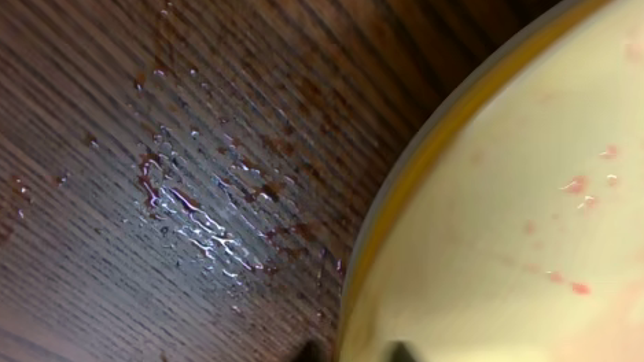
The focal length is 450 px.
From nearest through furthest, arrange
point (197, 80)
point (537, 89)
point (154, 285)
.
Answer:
point (537, 89) < point (197, 80) < point (154, 285)

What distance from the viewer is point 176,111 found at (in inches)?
4.56

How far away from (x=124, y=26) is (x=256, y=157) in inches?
1.67

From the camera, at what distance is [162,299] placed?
140 millimetres

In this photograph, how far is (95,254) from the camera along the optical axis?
135 millimetres

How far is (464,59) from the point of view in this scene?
0.105 m

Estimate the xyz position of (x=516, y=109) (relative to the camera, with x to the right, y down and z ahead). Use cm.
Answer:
(3.7, -1.4, 8.3)

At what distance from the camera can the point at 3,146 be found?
122 mm

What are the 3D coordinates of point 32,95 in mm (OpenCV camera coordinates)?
(-71, -21, 116)

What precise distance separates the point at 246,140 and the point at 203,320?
6.3 cm

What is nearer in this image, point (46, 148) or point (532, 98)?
point (532, 98)

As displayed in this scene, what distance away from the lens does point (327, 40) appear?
0.106m

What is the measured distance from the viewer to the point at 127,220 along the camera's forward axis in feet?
0.426

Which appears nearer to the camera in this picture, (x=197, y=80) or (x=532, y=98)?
(x=532, y=98)

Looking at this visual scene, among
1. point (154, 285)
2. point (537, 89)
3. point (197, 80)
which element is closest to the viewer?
point (537, 89)

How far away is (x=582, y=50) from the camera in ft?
0.259

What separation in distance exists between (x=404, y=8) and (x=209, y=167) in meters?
0.064

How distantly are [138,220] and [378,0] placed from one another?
87 mm

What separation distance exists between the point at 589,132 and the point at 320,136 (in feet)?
0.202

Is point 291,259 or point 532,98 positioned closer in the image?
point 532,98

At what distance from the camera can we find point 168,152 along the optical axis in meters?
0.121

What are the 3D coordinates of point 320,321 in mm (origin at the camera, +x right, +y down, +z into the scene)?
(0, 45, 140)

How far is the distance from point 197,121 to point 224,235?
0.110ft
